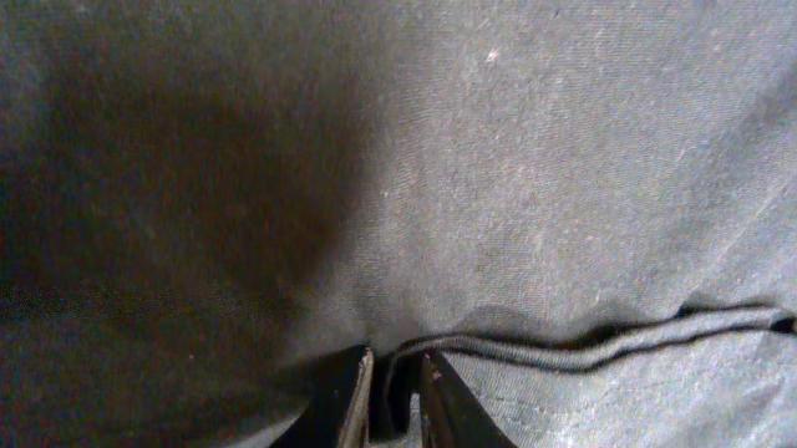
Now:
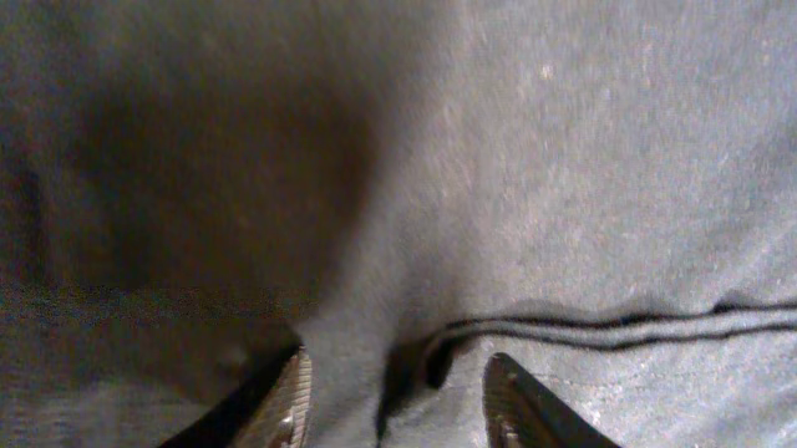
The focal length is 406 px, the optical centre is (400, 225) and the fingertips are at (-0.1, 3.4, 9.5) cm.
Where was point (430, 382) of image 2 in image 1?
[395, 421]
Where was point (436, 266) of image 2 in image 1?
[383, 278]
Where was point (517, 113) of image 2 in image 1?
[463, 103]
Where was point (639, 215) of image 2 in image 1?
[600, 216]
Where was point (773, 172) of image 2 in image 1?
[730, 168]
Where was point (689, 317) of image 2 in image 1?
[656, 324]
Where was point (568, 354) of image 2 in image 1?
[536, 377]
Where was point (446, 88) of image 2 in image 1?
[380, 74]
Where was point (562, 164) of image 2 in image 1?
[516, 160]
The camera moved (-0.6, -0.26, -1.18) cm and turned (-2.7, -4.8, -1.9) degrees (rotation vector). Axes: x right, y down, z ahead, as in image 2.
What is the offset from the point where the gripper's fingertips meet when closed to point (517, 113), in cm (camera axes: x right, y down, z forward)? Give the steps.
Same point in image 1: (463, 103)
Lens distortion: small
Corrected for the turn = (463, 103) rotated by (2.7, 4.8, 1.9) degrees = (504, 82)
Shift in y = 82 - 113 = -31 px
Pixels from centre = 82 - 225 = -143 px
Depth = (focal length * move down - pixels from centre * move ahead) / shift = (406 * (-0.26) - (-143) * (-1.18)) / (-31) = (-105.56 - 168.74) / (-31) = -274.3 / (-31) = 8.8 cm
Right of the camera = (x - centre x) * depth / focal length = (517 - 400) * 8.8 / 406 = 2.5 cm
Down from the camera = (y - centre y) * depth / focal length = (113 - 225) * 8.8 / 406 = -2.4 cm
From the fingertips = (right, down, depth) - fingertips = (2.5, -2.4, 8.8) - (-0.1, 3.4, 9.5) = (2.6, -5.8, -0.7) cm
Between the fingers? no
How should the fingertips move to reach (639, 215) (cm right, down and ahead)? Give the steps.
Same point in image 1: (600, 216)
Lens distortion: small
Corrected for the turn = (600, 216) rotated by (2.7, 4.8, 1.9) degrees = (645, 203)
Shift in y = 203 - 215 = -12 px
Pixels from centre = 203 - 225 = -22 px
Depth = (focal length * move down - pixels from centre * move ahead) / shift = (406 * (-0.26) - (-22) * (-1.18)) / (-12) = (-105.56 - 25.96) / (-12) = -131.52 / (-12) = 11.0 cm
Right of the camera = (x - centre x) * depth / focal length = (639 - 400) * 11.0 / 406 = 6.5 cm
Down from the camera = (y - centre y) * depth / focal length = (215 - 225) * 11.0 / 406 = -0.3 cm
From the fingertips = (right, down, depth) - fingertips = (6.5, -0.3, 11.0) - (-0.1, 3.4, 9.5) = (6.6, -3.7, 1.5) cm
Between the fingers? no
